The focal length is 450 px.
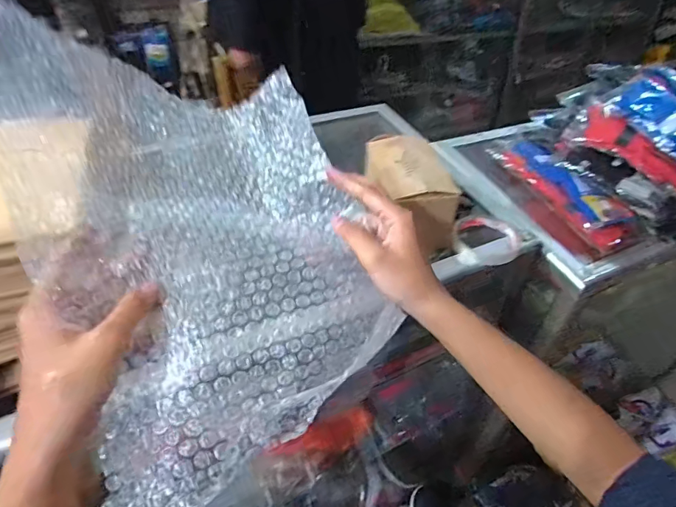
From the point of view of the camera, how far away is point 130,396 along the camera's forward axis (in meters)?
0.321

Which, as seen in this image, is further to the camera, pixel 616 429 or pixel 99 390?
pixel 616 429

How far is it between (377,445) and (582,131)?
0.825 m

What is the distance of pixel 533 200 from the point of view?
667mm

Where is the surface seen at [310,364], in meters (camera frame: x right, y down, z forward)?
(-0.018, 0.083, 0.342)

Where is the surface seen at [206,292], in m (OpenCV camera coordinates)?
(-0.093, 0.030, 0.348)

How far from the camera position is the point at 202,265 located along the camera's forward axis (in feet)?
1.178

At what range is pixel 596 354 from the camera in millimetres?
1263

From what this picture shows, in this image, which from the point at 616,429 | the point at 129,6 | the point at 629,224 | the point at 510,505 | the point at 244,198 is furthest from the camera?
the point at 129,6

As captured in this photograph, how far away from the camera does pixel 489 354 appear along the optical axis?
1.187 ft

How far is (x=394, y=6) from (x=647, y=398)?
190.8cm

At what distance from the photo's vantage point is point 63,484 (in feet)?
0.957

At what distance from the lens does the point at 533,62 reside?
2.278 m

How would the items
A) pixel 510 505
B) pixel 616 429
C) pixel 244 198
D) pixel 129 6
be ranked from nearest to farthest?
pixel 616 429
pixel 244 198
pixel 510 505
pixel 129 6

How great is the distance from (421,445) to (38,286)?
3.081 ft

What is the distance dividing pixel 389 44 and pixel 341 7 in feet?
3.640

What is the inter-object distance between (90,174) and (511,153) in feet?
1.951

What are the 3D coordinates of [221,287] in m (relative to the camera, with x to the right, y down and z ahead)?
(-0.083, 0.026, 0.349)

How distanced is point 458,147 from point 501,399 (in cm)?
51.2

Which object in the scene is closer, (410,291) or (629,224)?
(410,291)

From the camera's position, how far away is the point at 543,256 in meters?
0.593

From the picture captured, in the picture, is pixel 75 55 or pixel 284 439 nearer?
pixel 284 439

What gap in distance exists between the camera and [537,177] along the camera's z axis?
67.9 cm
